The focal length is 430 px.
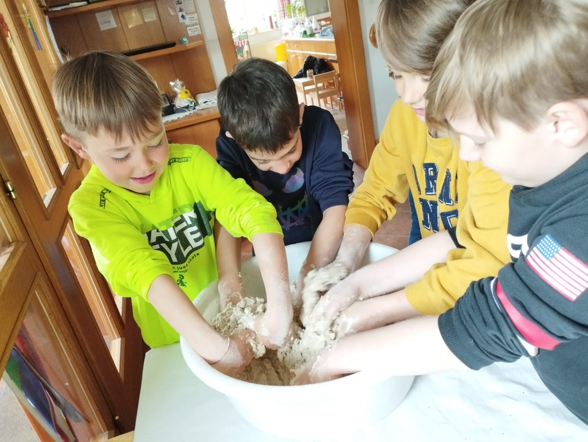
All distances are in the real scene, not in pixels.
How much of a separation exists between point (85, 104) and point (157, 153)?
0.15 meters

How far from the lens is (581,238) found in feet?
1.38

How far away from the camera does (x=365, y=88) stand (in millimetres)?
2891

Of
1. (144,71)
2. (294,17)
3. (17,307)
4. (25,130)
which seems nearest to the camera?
(17,307)

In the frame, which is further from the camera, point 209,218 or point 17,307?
point 209,218

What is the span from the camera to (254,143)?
98 centimetres

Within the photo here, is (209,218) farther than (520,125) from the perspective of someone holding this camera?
Yes

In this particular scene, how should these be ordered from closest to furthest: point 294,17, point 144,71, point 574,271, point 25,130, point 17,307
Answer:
1. point 574,271
2. point 17,307
3. point 144,71
4. point 25,130
5. point 294,17

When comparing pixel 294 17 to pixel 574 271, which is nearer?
pixel 574 271

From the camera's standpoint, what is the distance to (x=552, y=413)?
0.56 m

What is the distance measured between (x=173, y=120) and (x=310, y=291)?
1.80 metres

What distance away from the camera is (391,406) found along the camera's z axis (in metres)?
0.61

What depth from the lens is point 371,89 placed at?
2926mm

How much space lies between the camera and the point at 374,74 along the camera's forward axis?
288 centimetres

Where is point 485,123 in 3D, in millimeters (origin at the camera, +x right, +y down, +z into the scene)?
(217, -111, 491)

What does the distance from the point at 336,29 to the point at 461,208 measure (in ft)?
7.80

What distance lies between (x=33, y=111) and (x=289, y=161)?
74 centimetres

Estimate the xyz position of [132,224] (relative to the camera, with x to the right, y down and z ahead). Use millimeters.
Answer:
(-330, 8, 889)

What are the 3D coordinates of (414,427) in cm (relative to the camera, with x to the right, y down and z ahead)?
(16, 28, 59)

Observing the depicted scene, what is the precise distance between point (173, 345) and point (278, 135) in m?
0.50

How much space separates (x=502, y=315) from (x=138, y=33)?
2654mm

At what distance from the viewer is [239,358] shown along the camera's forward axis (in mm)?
722

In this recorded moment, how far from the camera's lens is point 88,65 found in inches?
31.3
